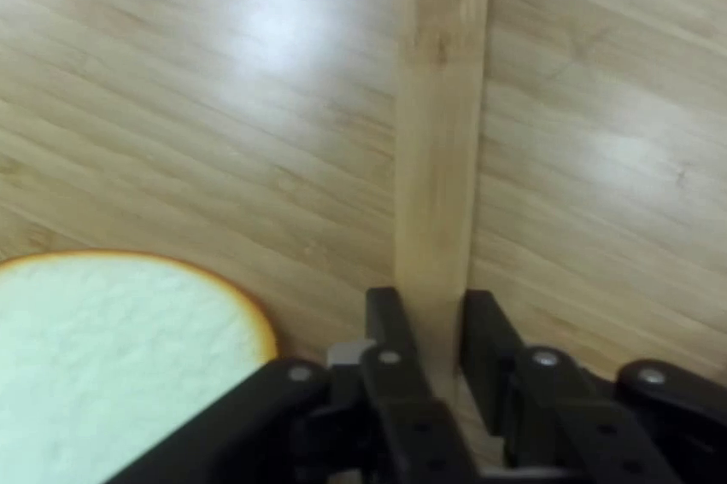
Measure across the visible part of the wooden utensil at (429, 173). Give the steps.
Physical size: about 2.1 cm
Endpoints: (394, 172), (477, 176)
Apparent size = sqrt((477 - 394)^2 + (176 - 172)^2) = 83 px
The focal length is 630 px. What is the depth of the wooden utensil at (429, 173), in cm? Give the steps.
Depth = focal length * physical size / apparent size = 630 * 2.1 / 83 = 15.9 cm
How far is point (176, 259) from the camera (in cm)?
19.2
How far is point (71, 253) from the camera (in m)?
0.194
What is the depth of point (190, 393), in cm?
18.3
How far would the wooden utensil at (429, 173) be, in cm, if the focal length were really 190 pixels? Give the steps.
Depth = focal length * physical size / apparent size = 190 * 2.1 / 83 = 4.8 cm
